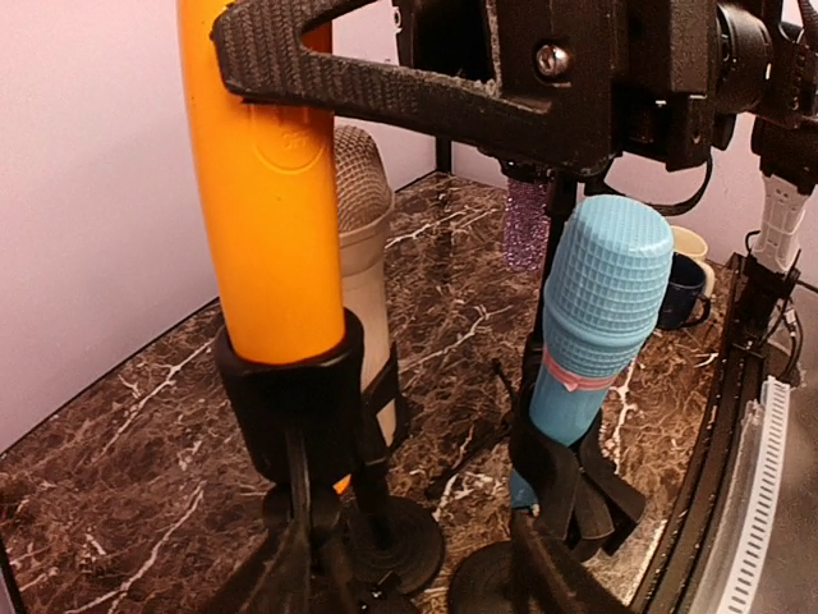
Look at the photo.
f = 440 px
Query: If a crop box centered on the blue microphone @ (606,284) were slid until it was centered on the beige microphone @ (364,192), would it slide right or left?
Result: left
Query: Hooking the orange microphone @ (265,169) and towing it rightward across the picture would take it which way, away from the centre or toward the centre?
Result: toward the centre
Query: Which side of the orange microphone @ (265,169) needs a block so the blue microphone @ (606,284) can't slide sideways into it, right or left, from the camera's view?
Result: right
Query: A rangefinder aimed at the beige microphone @ (364,192) accidentally measured the orange microphone @ (265,169) instead. Is the resulting reading for the beige microphone @ (364,192) too low or too high?
Result: too low
Query: Turn the image upside down: which of the blue microphone @ (606,284) or the orange microphone @ (265,169) would now appear higher?
Result: the blue microphone
